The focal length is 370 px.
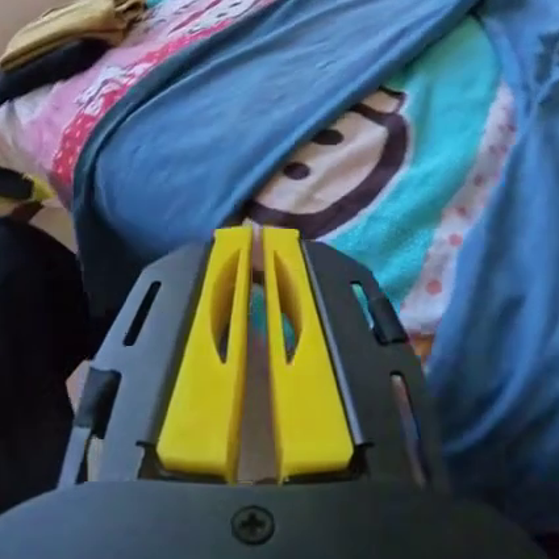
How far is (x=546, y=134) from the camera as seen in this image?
230 millimetres

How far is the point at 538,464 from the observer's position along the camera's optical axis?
0.482 feet

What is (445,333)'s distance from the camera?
192mm

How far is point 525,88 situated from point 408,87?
11.2cm

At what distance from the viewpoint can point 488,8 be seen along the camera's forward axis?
34.6 cm

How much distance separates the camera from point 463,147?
9.92 inches

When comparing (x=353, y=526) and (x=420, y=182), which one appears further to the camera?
(x=420, y=182)

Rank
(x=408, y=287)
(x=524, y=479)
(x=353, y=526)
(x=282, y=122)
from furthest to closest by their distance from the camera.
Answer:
1. (x=282, y=122)
2. (x=408, y=287)
3. (x=524, y=479)
4. (x=353, y=526)

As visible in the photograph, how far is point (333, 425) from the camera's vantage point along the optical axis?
0.224 feet

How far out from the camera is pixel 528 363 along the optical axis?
0.166 metres

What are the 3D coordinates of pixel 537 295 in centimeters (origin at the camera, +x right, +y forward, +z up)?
(14.5, 18.0, -1.2)

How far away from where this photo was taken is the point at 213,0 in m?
0.602

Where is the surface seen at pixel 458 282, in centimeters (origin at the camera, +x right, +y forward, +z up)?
(10.5, 20.3, -0.3)

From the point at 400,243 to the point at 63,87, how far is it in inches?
23.65

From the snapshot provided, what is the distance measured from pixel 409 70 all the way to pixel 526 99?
0.117m

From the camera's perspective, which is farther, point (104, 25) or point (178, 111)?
point (104, 25)

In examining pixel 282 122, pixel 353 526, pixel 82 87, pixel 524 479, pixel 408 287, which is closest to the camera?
pixel 353 526

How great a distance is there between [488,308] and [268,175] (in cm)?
18.5

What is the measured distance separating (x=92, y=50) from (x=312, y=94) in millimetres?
490

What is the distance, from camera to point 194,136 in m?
0.323

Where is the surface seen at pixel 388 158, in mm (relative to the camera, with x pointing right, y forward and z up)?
(83, 261, 89)

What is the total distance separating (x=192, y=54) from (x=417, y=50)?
10.32 inches
